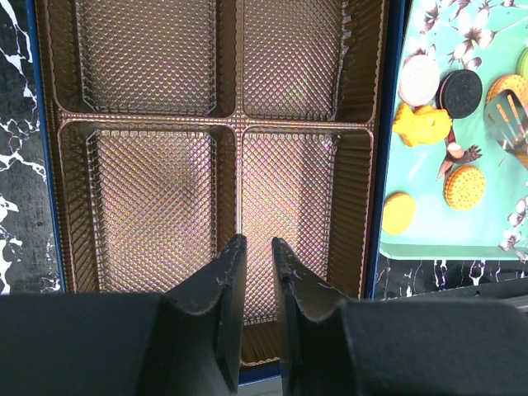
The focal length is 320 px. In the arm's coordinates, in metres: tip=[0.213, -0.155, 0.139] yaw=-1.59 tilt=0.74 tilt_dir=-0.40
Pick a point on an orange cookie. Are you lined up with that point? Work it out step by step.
Orange cookie: at (464, 189)
Going straight down, the gripper lands at: (225, 208)
Error right in the image ≈ 0.263 m
Error up in the image ≈ -0.001 m
Image right, in the arm's axes = (cos(yaw), sin(yaw)) = (cos(-1.59), sin(-1.59)) = (-0.019, -1.000)
Image up, in the arm's axes = (-sin(yaw), cos(yaw)) = (1.000, -0.019)
Move = error right * image right + error up * image up = 0.263 * (-0.019, -1.000) + (-0.001) * (1.000, -0.019) = (-0.006, -0.263) m
Goal = tip + move = (0.213, -0.155) + (-0.006, -0.263) = (0.207, -0.418) m
Length of the move = sqrt((-0.006)^2 + (-0.263)^2) = 0.263 m
Lined up (within 0.02 m)? 0.263 >= 0.02, so no
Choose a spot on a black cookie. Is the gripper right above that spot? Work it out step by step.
Black cookie: at (459, 95)
Going straight down, the gripper lands at: (225, 208)
Error right in the image ≈ 0.231 m
Error up in the image ≈ 0.091 m
Image right, in the arm's axes = (cos(yaw), sin(yaw)) = (cos(-1.59), sin(-1.59)) = (-0.019, -1.000)
Image up, in the arm's axes = (-sin(yaw), cos(yaw)) = (1.000, -0.019)
Move = error right * image right + error up * image up = 0.231 * (-0.019, -1.000) + 0.091 * (1.000, -0.019) = (0.087, -0.233) m
Goal = tip + move = (0.213, -0.155) + (0.087, -0.233) = (0.300, -0.388) m
Length of the move = sqrt(0.087^2 + (-0.233)^2) = 0.249 m
Lined up (within 0.02 m)? 0.249 >= 0.02, so no
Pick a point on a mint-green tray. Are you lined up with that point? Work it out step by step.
Mint-green tray: at (440, 233)
Going straight down, the gripper lands at: (225, 208)
Error right in the image ≈ 0.251 m
Error up in the image ≈ -0.051 m
Image right, in the arm's axes = (cos(yaw), sin(yaw)) = (cos(-1.59), sin(-1.59)) = (-0.019, -1.000)
Image up, in the arm's axes = (-sin(yaw), cos(yaw)) = (1.000, -0.019)
Move = error right * image right + error up * image up = 0.251 * (-0.019, -1.000) + (-0.051) * (1.000, -0.019) = (-0.056, -0.250) m
Goal = tip + move = (0.213, -0.155) + (-0.056, -0.250) = (0.157, -0.405) m
Length of the move = sqrt((-0.056)^2 + (-0.250)^2) = 0.256 m
Lined up (within 0.02 m)? 0.256 >= 0.02, so no
